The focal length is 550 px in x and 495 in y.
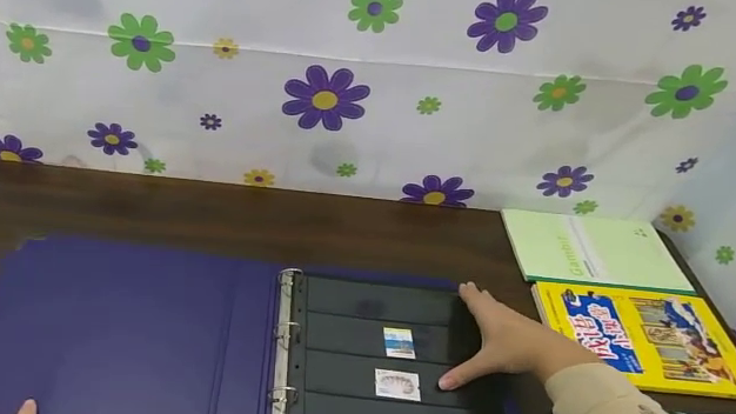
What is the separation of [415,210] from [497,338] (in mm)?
292

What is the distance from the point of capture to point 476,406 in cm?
56.4

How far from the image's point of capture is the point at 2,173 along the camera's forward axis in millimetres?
674

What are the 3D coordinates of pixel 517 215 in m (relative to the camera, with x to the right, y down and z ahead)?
(0.200, 0.016, 0.808)

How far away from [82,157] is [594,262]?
0.693 meters

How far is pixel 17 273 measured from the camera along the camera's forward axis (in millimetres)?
532

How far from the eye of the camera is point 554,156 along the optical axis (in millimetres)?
752

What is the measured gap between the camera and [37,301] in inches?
20.10

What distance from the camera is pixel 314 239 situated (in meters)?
0.697

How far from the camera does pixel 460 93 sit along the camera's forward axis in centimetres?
66.8

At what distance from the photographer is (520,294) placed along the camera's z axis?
2.274 ft

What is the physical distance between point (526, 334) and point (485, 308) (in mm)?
62

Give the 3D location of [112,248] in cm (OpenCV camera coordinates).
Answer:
(-29.2, 5.1, 58.9)

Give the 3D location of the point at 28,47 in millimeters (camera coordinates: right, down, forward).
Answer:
(-375, -200, 572)

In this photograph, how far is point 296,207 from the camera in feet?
2.446
